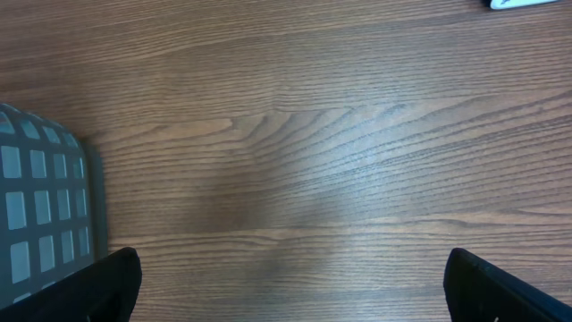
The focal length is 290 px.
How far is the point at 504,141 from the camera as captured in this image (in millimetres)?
300

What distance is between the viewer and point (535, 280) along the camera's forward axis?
29.1 cm

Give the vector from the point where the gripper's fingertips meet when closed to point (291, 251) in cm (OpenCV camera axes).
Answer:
(0.5, 6.1, 21.3)

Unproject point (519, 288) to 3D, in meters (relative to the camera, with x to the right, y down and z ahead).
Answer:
(0.052, 0.028, 0.065)

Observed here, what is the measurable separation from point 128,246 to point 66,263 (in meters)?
0.078

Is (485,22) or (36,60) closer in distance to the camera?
(485,22)

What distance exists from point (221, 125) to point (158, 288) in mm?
191

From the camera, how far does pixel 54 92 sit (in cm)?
33.8

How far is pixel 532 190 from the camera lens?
0.970 feet

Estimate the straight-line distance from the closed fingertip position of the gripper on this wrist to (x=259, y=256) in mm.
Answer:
227

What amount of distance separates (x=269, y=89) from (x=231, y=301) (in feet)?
0.765

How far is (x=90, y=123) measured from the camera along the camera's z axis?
33.3 centimetres

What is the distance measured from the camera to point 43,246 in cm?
22.2

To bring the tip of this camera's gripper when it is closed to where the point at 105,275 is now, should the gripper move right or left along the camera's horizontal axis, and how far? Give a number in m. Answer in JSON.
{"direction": "left", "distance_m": 0.048}

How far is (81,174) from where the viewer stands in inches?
10.99

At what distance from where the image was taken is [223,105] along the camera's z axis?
323mm

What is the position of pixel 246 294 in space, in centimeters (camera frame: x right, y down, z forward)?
(-4.4, 14.2, 30.9)

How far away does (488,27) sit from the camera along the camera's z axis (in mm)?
308

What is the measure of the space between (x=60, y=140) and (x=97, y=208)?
8.7cm

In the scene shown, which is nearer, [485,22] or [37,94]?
[485,22]

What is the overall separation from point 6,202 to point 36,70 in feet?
0.747

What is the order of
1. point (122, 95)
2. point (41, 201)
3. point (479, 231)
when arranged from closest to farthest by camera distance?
1. point (41, 201)
2. point (479, 231)
3. point (122, 95)

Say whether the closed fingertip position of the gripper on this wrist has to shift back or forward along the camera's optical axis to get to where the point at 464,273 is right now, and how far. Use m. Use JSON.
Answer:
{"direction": "back", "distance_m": 0.018}

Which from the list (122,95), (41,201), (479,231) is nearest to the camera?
(41,201)

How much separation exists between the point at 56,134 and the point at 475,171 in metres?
0.409

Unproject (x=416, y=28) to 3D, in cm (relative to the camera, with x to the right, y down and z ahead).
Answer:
(14.1, -14.6, 31.4)

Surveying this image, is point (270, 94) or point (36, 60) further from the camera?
point (36, 60)
